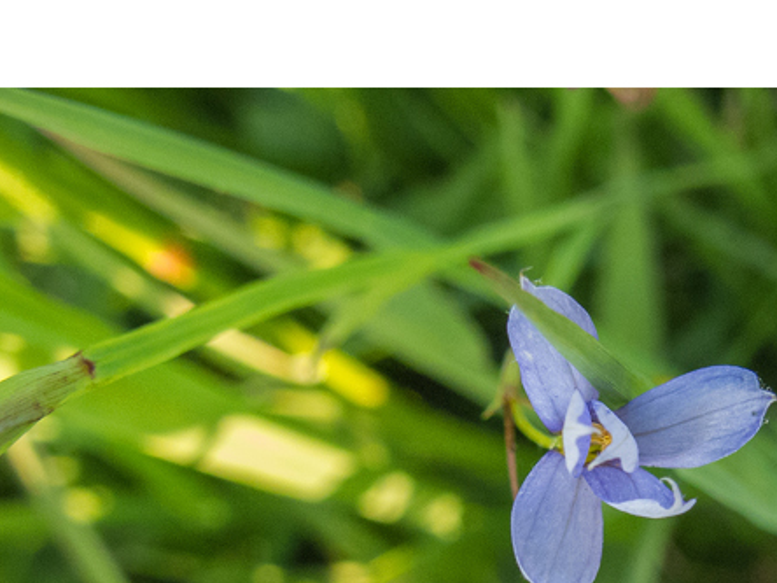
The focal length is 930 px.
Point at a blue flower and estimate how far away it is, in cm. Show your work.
Pixel: (613, 449)
Edges: (515, 554), (704, 368)
Apparent span = √((704 − 515)² + (554 − 368)²) = 265 px
Actual span ≈ 1.4 cm
Depth = focal length × actual span / apparent span = 930 × 1.4 / 265 = 4.9 cm
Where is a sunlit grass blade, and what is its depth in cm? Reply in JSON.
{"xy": [196, 163], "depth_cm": 7.6}
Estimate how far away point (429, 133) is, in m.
0.137
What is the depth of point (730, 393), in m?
0.048
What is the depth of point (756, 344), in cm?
11.6
